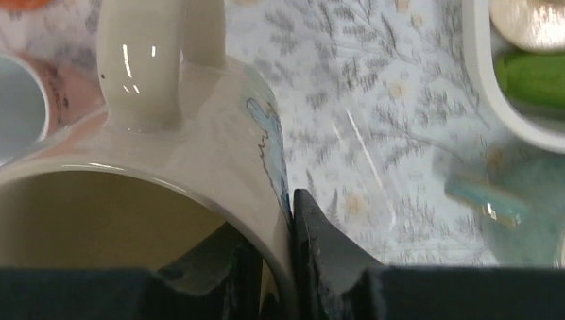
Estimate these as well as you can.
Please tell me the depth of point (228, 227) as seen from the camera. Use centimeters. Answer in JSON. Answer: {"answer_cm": 10.1}
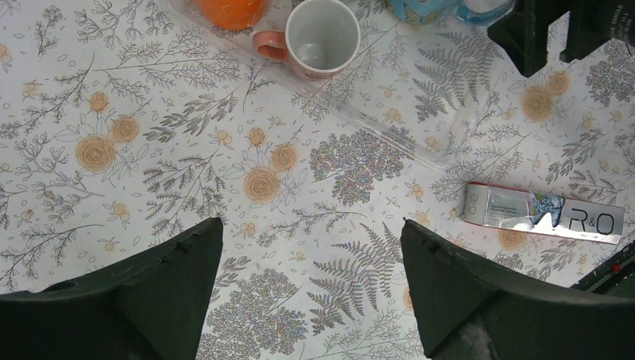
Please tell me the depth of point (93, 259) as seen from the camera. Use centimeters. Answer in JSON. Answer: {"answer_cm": 36.5}
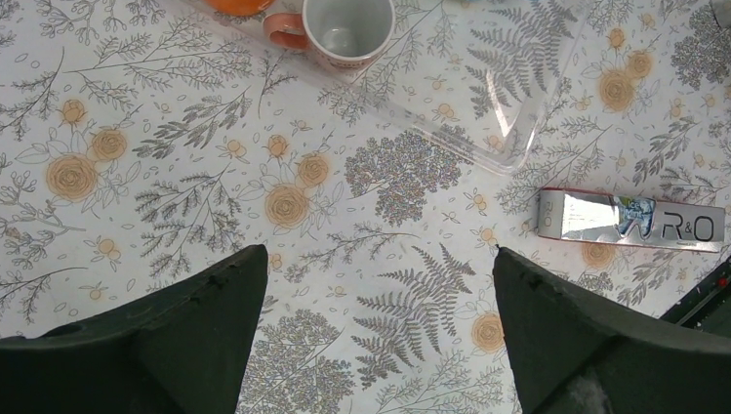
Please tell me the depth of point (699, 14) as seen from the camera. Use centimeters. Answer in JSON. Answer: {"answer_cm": 45.0}
